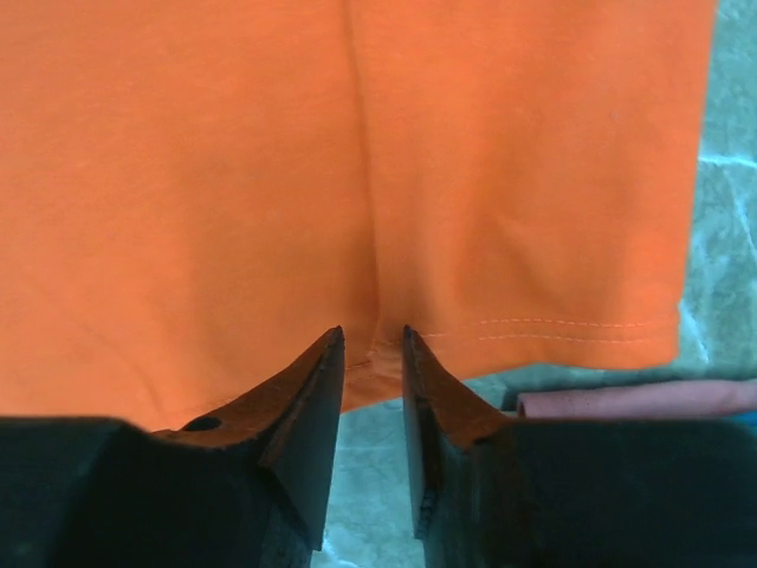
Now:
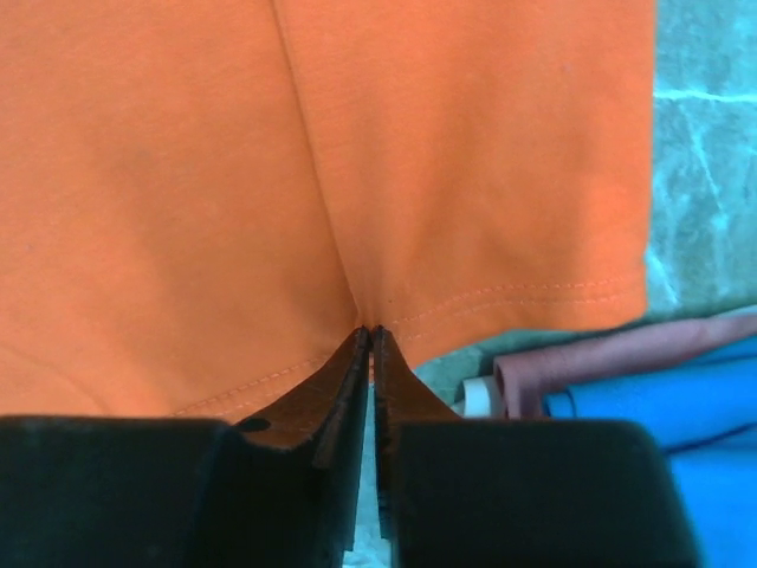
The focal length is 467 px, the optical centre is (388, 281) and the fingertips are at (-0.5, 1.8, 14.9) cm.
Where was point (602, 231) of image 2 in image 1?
[636, 276]
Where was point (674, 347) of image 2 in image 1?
[701, 406]
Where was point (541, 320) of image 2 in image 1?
[564, 356]
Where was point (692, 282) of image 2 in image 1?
[726, 343]
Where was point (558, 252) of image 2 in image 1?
[591, 291]
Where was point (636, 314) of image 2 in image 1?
[662, 361]
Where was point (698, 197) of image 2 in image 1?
[738, 260]
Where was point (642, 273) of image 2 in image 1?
[674, 323]
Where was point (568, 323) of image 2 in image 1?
[591, 362]
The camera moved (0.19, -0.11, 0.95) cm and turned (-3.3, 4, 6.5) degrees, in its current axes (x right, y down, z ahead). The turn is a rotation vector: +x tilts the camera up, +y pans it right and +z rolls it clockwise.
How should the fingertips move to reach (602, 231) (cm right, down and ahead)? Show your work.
In image 1: (636, 276)
Lens distortion: small
Corrected for the turn = (636, 276) rotated by (3.3, -4, -6.5) degrees = (593, 224)
Shift in x = 593 - 602 = -9 px, too small to triangulate
Depth ≈ 14.2 cm
Right of the camera = (x - centre x) · depth / focal length = (602 - 388) · 14.2 / 467 = 6.5 cm
Down from the camera = (y - centre y) · depth / focal length = (231 - 281) · 14.2 / 467 = -1.5 cm
From the fingertips = (right, down, depth) - fingertips = (6.5, -1.5, 14.2) - (-0.5, 1.8, 14.9) = (7.0, -3.3, -0.7) cm
Would the fingertips close on that exact spot? no
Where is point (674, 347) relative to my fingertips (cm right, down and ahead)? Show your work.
In image 1: (701, 406)
Lens distortion: small, but the shift is too small to rely on once the turn is undone
Depth ≈ 16.2 cm
Right of the camera ≈ 10.1 cm
Down from the camera ≈ 2.3 cm
From the fingertips = (right, down, depth) - fingertips = (10.1, 2.3, 16.2) - (-0.5, 1.8, 14.9) = (10.6, 0.5, 1.3) cm
Would the fingertips close on that exact spot? no
